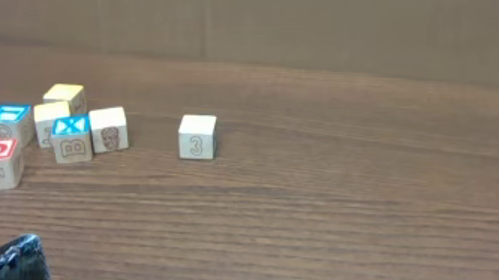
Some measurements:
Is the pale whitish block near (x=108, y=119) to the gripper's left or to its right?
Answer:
left
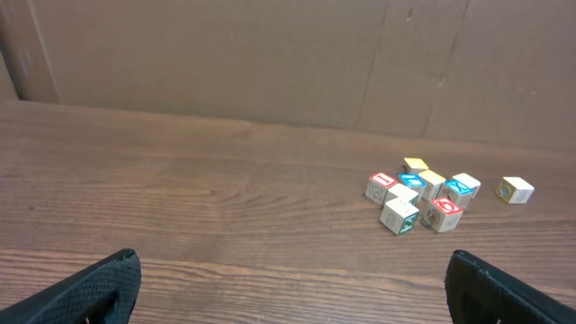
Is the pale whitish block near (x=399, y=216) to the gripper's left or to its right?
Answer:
right
